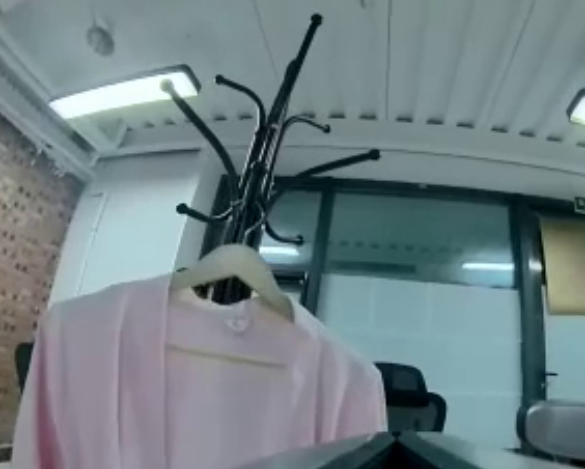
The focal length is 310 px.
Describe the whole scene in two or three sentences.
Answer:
A pale pink garment hangs from a light-coloured hanger on a black coat stand with curved arms. Behind it is an indoor room with a white ceiling, lit ceiling lights, a brick wall on the left and dark-framed glass panels. Part of a dark chair is visible behind the garment, and dark grey gripper parts show at the bottom edge.
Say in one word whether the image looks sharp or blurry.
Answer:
Blurry
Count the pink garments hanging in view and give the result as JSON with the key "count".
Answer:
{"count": 1}
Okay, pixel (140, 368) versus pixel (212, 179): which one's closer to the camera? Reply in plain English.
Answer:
Out of pixel (140, 368) and pixel (212, 179), closest to the camera is pixel (140, 368).
